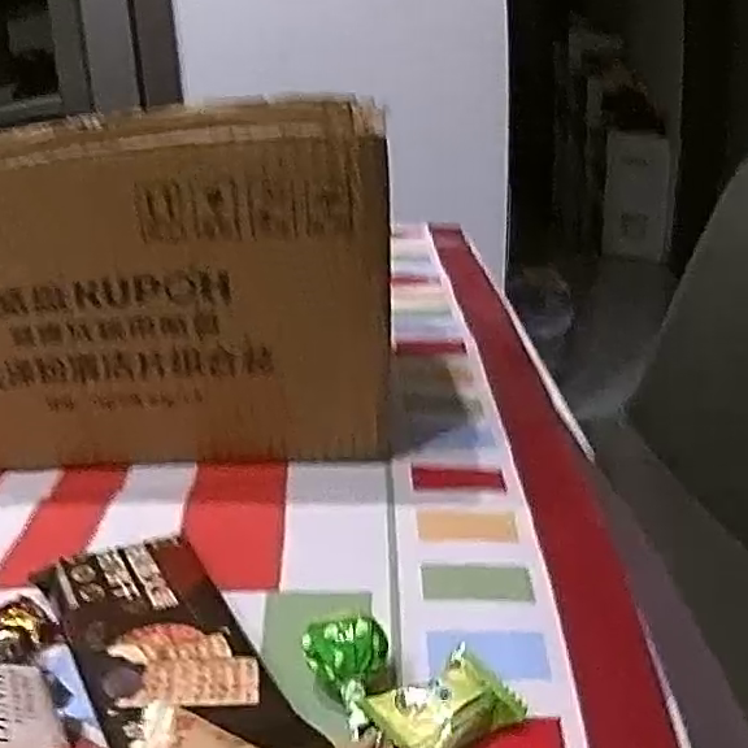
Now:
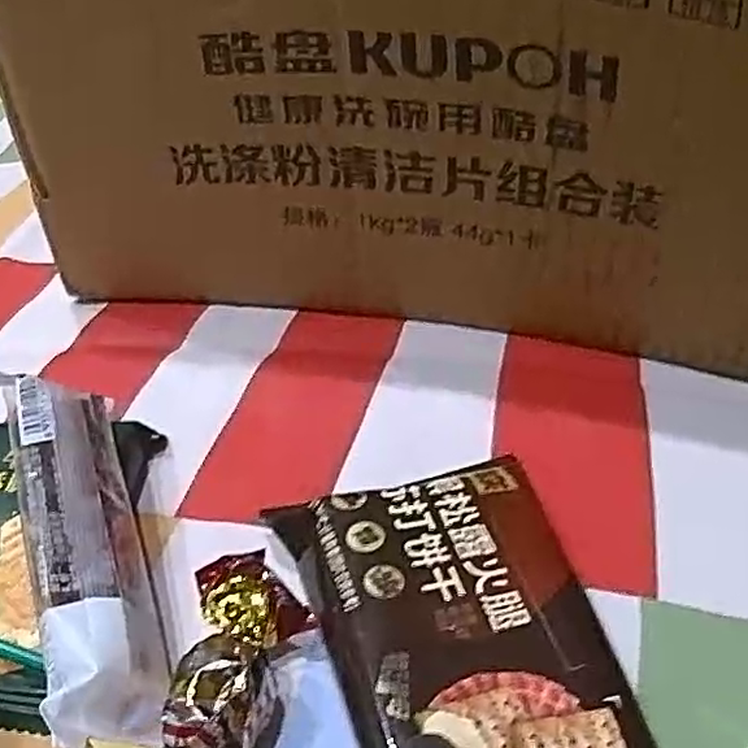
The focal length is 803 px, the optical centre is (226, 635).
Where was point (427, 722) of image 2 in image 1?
[112, 650]
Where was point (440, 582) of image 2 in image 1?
[125, 590]
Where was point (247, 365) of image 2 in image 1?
[31, 505]
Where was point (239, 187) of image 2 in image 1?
[18, 389]
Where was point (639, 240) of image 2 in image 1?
[265, 384]
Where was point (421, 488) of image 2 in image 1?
[118, 549]
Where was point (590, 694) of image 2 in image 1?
[209, 629]
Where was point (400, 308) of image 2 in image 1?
[127, 458]
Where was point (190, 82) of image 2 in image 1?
out of view
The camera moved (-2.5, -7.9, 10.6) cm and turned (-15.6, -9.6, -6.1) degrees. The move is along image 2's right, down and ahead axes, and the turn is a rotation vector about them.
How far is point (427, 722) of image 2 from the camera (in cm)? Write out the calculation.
Match in image 1: (112, 650)
Lens distortion: small
With the camera's turn undone = (112, 650) rotated by (15.6, 9.6, 6.1) degrees = (257, 422)
Disparity in y = 422 − 722 = -300 px
Pixels from centre = 422 − 635 = -213 px
Depth = (focal length × move down − pixels from centre × move ahead) ÷ disparity = (803 × (-7.9) − (-213) × 10.6) ÷ (-300) = (-6343.7 − (-2257.8)) ÷ (-300) = -4085.9 ÷ (-300) = 13.6 cm
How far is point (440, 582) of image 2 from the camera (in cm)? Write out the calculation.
Match in image 1: (125, 590)
Lens distortion: small
With the camera's turn undone = (125, 590) rotated by (15.6, 9.6, 6.1) degrees = (277, 359)
Disparity in y = 359 − 582 = -223 px
Pixels from centre = 359 − 635 = -276 px
Depth = (focal length × move down − pixels from centre × move ahead) ÷ disparity = (803 × (-7.9) − (-276) × 10.6) ÷ (-223) = (-6343.7 − (-2925.6)) ÷ (-223) = -3418.1 ÷ (-223) = 15.3 cm
